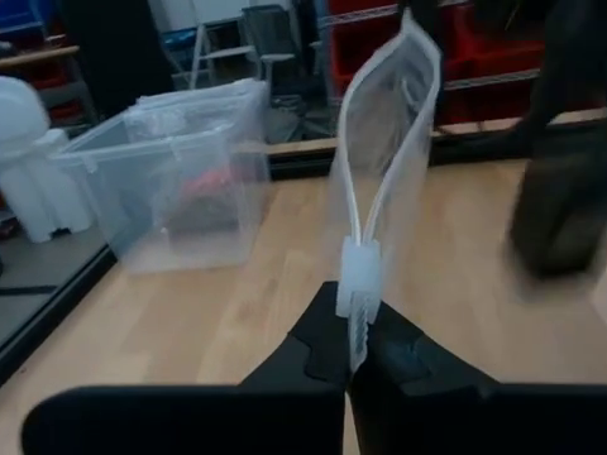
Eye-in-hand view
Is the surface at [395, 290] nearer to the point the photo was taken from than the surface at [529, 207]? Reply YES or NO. NO
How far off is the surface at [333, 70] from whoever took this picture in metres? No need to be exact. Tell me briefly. 1.8 meters.
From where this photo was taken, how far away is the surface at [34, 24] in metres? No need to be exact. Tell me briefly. Depth: 3.9 meters.
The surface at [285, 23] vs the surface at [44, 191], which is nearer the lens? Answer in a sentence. The closer one is the surface at [44, 191].
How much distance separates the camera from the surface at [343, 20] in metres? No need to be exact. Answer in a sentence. I'd estimate 1.7 meters.
